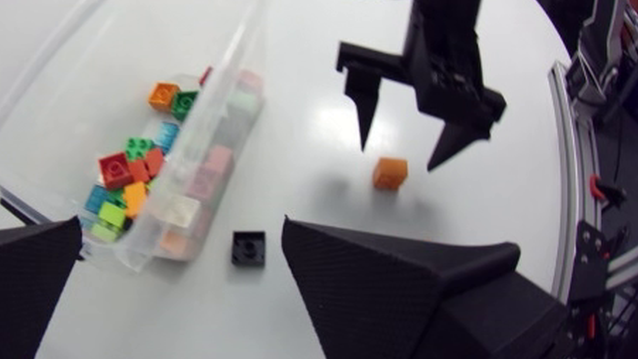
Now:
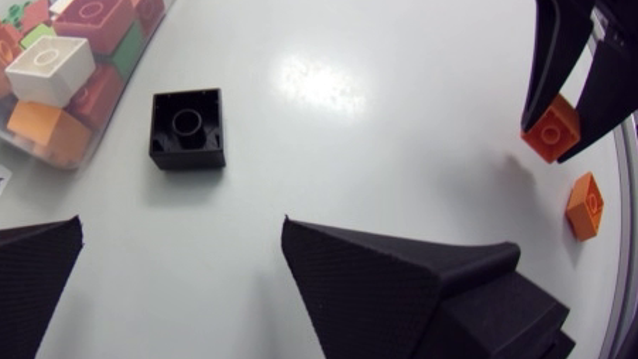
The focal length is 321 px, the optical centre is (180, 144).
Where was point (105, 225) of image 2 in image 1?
[205, 291]
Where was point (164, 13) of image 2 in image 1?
[235, 165]
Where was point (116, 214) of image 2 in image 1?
[211, 286]
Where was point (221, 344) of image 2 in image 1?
[259, 346]
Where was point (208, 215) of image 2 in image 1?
[256, 288]
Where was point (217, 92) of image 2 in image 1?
[264, 233]
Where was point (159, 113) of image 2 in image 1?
[235, 241]
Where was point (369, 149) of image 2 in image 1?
hidden
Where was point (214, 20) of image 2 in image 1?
[264, 173]
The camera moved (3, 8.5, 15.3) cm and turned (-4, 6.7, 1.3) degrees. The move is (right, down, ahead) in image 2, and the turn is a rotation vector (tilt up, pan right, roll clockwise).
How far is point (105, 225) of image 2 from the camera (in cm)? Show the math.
Same point in image 1: (205, 291)
Lens distortion: too large to triangulate
Depth: about 15.0 cm
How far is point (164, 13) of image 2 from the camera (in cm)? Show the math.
Same point in image 1: (235, 165)
Lens distortion: too large to triangulate
Depth: about 19.9 cm
